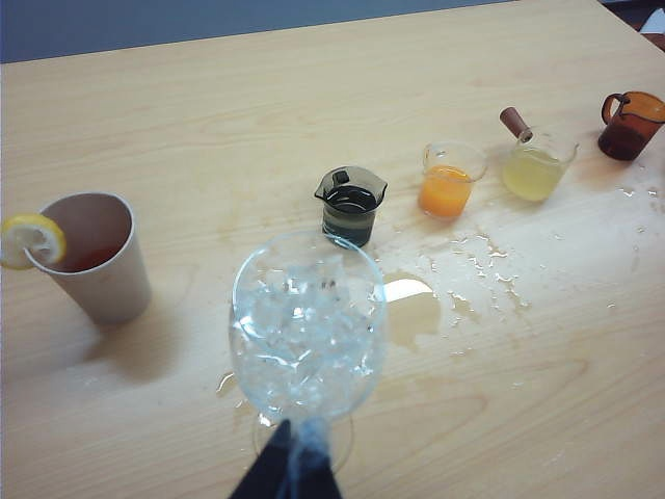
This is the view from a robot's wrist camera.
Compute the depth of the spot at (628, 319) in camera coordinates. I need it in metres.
0.440 metres.

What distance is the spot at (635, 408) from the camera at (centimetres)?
38.9 centimetres.

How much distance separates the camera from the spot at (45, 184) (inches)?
19.0 inches.

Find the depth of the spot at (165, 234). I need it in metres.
0.456 metres.

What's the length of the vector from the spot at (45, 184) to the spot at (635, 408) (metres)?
0.584 metres.

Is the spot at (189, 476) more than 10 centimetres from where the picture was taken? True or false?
True.

